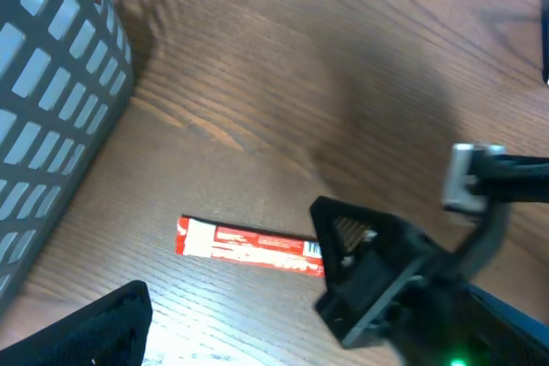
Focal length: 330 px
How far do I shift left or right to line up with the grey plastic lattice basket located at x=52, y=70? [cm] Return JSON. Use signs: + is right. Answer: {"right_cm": -14.6}
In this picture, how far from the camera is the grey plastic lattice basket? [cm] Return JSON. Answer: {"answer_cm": 19.5}
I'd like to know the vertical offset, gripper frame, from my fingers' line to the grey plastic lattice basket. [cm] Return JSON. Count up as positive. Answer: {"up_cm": 4.7}
